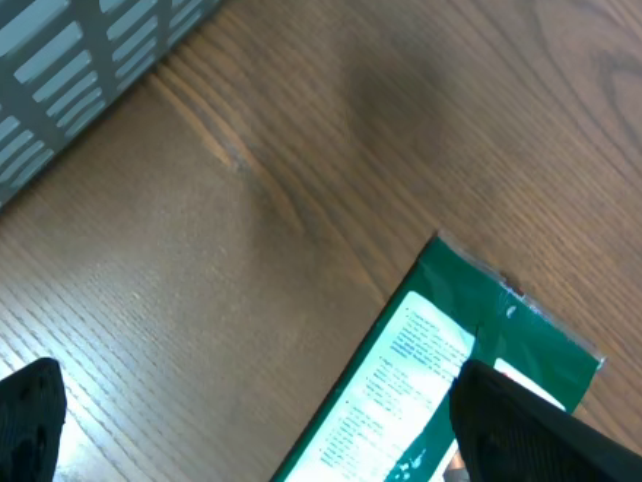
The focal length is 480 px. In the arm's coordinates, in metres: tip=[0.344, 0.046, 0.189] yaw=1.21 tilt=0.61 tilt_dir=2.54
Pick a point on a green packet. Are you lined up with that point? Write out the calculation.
Green packet: pixel (457, 316)
Where the gripper would land, going straight down: (200, 317)
Offset right in the image ≈ 0.163 m
Offset up in the image ≈ 0.001 m
Image right, in the arm's axes = (cos(yaw), sin(yaw)) = (cos(1.21), sin(1.21)) = (0.353, 0.936)
Image up, in the arm's axes = (-sin(yaw), cos(yaw)) = (-0.936, 0.353)
Move = offset right × image right + offset up × image up = 0.163 × (0.353, 0.936) + 0.001 × (-0.936, 0.353) = (0.057, 0.153) m
Goal = tip + move = (0.344, 0.046) + (0.057, 0.153) = (0.401, 0.199) m
Length of the move = √(0.057² + 0.153²) = 0.163 m
Lined up (within 0.02 m)? 0.163 ≥ 0.02, so no
